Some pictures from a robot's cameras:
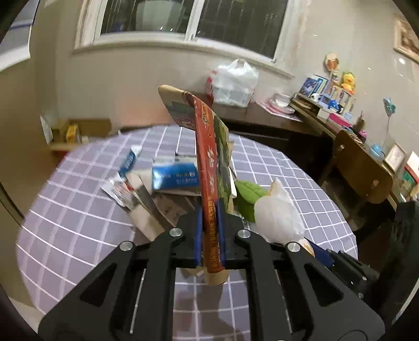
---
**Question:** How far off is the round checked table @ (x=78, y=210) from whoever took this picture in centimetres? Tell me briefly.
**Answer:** The camera is 16.3 cm from the round checked table @ (x=78, y=210).

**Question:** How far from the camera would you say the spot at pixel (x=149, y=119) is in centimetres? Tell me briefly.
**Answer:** 104.8 cm or so.

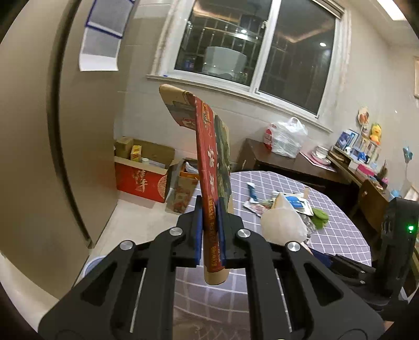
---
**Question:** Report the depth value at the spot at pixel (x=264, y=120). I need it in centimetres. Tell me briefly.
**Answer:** The depth is 116.4 cm.

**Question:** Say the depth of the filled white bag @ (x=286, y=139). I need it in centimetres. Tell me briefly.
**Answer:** Looks like 100.2 cm.

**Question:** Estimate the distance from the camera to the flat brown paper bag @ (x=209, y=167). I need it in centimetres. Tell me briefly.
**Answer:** 11.8 cm, roughly.

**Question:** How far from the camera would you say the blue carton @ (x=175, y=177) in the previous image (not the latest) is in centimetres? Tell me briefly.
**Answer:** About 19.1 cm from the camera.

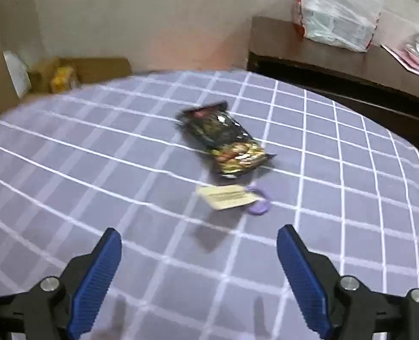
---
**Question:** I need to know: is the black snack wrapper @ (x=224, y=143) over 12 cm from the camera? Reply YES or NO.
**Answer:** YES.

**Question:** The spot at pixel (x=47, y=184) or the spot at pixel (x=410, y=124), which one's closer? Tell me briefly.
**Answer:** The spot at pixel (x=47, y=184) is closer.

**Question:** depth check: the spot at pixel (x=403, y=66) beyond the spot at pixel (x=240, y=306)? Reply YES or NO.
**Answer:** YES.

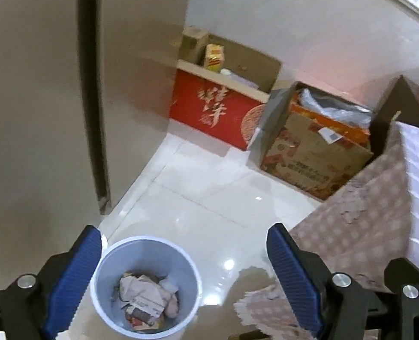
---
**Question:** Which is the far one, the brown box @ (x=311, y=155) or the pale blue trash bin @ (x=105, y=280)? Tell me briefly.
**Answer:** That's the brown box.

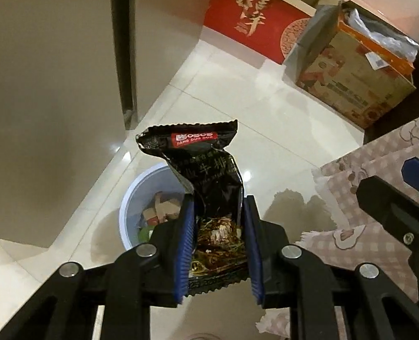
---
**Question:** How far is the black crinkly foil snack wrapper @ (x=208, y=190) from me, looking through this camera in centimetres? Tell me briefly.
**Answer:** 12.0 cm.

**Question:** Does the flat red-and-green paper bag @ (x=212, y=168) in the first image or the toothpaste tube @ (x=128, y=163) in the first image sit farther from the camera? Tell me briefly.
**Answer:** I'd go with the toothpaste tube.

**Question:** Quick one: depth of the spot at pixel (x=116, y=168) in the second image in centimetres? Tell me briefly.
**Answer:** Its depth is about 109.1 cm.

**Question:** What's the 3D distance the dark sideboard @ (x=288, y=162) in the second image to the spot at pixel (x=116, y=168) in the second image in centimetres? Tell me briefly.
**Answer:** My estimate is 122.0 cm.

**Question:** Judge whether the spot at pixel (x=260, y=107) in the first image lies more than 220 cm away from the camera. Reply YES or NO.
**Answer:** NO.

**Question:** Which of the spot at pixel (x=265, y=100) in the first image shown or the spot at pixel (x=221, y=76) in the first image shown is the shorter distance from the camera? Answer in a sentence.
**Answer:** It's the spot at pixel (x=221, y=76) in the first image shown.

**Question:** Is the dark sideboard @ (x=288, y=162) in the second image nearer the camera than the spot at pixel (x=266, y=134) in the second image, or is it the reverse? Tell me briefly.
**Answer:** the dark sideboard @ (x=288, y=162) in the second image

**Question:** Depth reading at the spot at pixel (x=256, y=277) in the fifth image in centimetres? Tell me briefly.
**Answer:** Roughly 7.5 cm.

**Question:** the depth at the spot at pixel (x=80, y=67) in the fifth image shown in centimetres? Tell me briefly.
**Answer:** I'd estimate 36.0 cm.

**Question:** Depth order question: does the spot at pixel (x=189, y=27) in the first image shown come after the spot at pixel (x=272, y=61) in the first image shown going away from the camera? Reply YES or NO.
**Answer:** NO.

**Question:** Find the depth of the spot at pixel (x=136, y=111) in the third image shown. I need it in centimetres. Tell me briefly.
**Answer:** 26.2 cm, roughly.

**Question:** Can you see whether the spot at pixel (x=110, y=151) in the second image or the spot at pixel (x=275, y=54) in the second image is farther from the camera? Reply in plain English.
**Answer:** Looks like the spot at pixel (x=275, y=54) in the second image.

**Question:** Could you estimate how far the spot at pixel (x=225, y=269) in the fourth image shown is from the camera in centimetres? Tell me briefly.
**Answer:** I'd say 86.6 cm.

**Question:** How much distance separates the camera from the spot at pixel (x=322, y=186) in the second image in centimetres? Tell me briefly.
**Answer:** Maybe 91.0 cm.

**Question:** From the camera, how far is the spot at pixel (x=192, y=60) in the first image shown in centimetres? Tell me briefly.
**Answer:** Depth: 86.1 cm.

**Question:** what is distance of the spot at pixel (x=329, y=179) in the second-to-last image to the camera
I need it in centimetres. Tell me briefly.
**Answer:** Looks like 108.4 cm.

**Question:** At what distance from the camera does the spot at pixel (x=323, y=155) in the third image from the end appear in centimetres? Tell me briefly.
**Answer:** Roughly 23.2 cm.

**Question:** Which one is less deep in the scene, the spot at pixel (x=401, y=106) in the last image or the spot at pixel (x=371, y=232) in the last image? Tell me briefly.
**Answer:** the spot at pixel (x=371, y=232) in the last image

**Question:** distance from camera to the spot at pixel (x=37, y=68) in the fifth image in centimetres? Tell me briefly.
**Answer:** It's 26.6 cm away.

